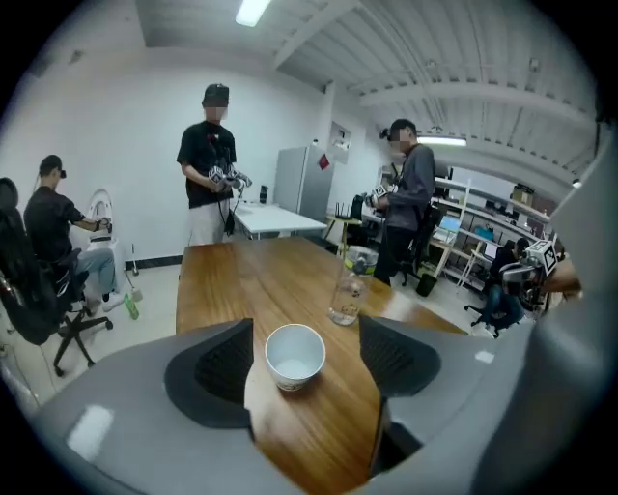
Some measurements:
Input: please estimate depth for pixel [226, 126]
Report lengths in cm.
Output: 122.6cm
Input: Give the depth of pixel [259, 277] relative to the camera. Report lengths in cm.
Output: 41.9cm
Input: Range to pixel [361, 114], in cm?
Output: 198.8cm
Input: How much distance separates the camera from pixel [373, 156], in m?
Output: 2.667m
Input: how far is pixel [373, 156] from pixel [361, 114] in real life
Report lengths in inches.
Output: 35.9in
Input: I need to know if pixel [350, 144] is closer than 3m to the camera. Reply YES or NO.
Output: YES
